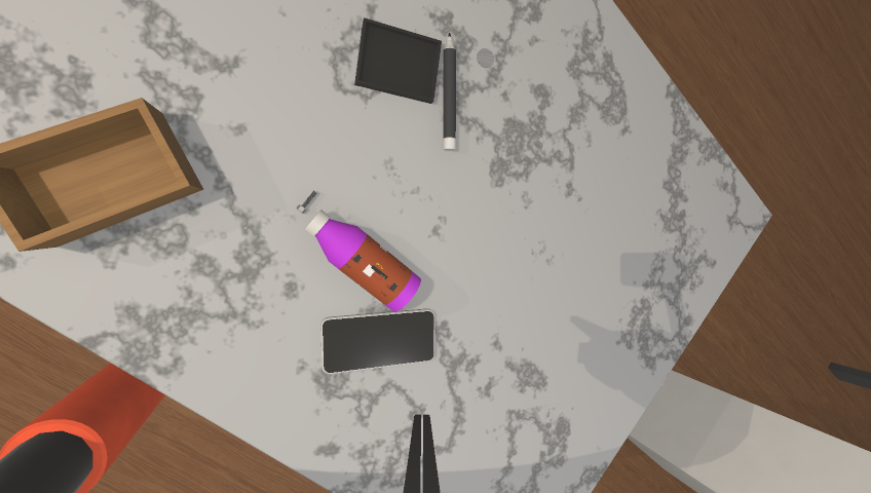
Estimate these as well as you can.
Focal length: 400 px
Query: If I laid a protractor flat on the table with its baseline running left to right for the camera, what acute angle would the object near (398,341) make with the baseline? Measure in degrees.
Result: Approximately 1 degree
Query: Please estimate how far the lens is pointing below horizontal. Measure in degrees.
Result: Approximately 72 degrees
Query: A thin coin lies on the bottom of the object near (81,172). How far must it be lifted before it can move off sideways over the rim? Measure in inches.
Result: Approximately 2 inches
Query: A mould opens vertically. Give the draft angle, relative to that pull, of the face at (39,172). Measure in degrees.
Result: Approximately 90 degrees
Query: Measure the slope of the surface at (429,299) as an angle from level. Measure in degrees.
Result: Approximately 0 degrees
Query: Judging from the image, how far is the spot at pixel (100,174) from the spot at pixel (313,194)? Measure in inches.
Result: Approximately 8 inches
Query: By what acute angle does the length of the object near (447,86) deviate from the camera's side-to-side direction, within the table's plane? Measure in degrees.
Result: Approximately 90 degrees
